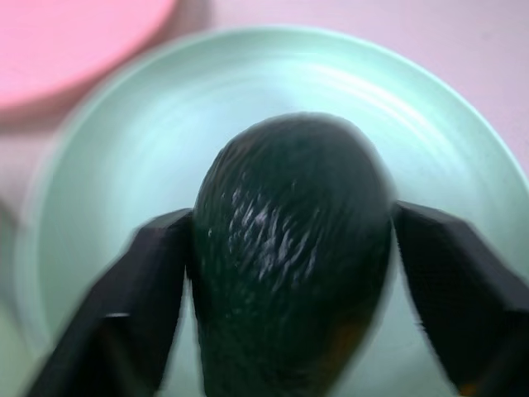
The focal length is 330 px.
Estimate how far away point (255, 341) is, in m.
0.069
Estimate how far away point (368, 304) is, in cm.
7.7
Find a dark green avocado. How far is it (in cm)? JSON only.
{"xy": [293, 223], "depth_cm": 7.1}
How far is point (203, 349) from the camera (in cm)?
8.0
